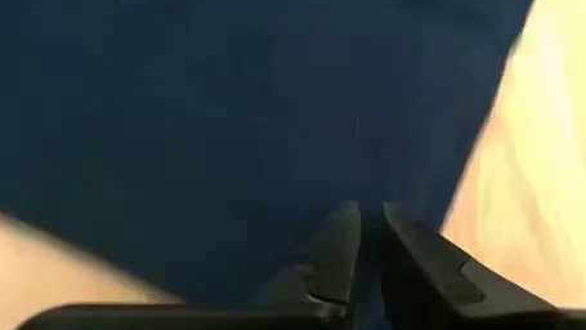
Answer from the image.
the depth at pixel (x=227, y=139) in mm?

roughly 127 millimeters

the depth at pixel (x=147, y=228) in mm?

roughly 120 millimeters

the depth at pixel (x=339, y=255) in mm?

roughly 73 millimeters

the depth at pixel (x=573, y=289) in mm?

roughly 128 millimeters

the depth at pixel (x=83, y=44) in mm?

roughly 128 millimeters

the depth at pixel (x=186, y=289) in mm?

roughly 118 millimeters

